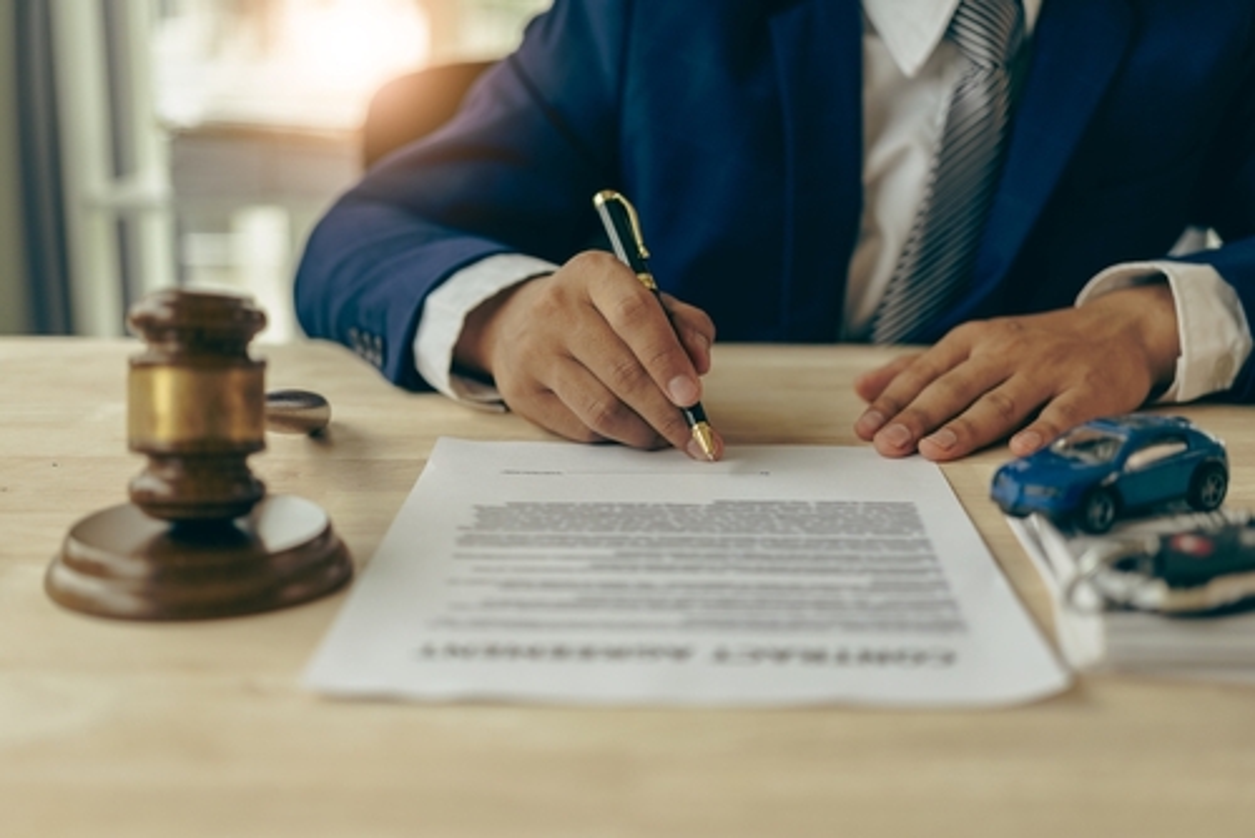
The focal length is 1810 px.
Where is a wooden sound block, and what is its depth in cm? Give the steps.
Position in the image: (199, 563)
Edge pixels: (48, 573), (347, 553)
Apparent size = √((347 - 48)² + (573 - 553)²) = 300 px
Physical size ≈ 9.3 cm
Distance = focal length · physical size / apparent size = 1810 · 9.3 / 300 = 56.1 cm
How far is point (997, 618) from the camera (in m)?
0.561
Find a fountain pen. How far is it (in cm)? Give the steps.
Position in the image: (643, 274)
Edge pixels: (606, 189), (714, 457)
Apparent size = √((714 - 606)² + (457 - 189)²) = 289 px
Physical size ≈ 12.9 cm
Distance = focal length · physical size / apparent size = 1810 · 12.9 / 289 = 80.8 cm
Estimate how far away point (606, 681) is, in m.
0.521
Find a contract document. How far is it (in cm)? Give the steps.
Position in the image: (683, 583)
Edge pixels: (360, 583), (1015, 598)
Apparent size = √((1015 - 360)² + (598 - 583)²) = 655 px
Physical size ≈ 20.9 cm
Distance = focal length · physical size / apparent size = 1810 · 20.9 / 655 = 57.8 cm
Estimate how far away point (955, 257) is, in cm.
110.1
